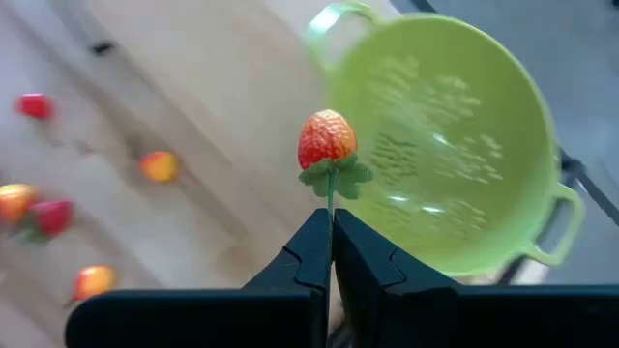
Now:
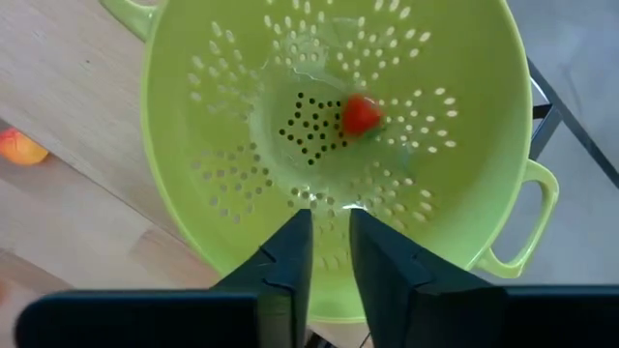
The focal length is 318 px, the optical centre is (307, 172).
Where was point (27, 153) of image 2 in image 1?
[161, 171]
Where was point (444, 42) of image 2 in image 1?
[489, 105]
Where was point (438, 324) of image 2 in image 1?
on the gripper
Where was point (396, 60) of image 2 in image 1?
[456, 117]
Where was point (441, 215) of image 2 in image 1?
[491, 224]
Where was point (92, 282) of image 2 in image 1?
[181, 284]
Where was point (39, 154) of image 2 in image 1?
[169, 173]
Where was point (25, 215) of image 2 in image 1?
[145, 220]
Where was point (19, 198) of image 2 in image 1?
[144, 206]
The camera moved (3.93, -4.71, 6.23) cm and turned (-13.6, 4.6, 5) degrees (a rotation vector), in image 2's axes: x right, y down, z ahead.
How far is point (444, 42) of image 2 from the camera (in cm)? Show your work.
Match in image 1: (489, 105)
Lens distortion: small
With the camera's turn undone = (489, 105) rotated by (13.6, -4.6, -5) degrees = (461, 9)
Shift in y = 9 − 42 = -33 px
Pixels from centre = 9 − 172 = -163 px
Depth = (focal length × move down − pixels from centre × move ahead) ÷ shift = (318 × (-4.71) − (-163) × 6.23) ÷ (-33) = (-1497.78 − (-1015.49)) ÷ (-33) = -482.29 ÷ (-33) = 14.6 cm
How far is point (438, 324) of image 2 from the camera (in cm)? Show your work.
Match in image 1: it moves with the camera, so can't triangulate
Depth by eye ≈ 5.0 cm
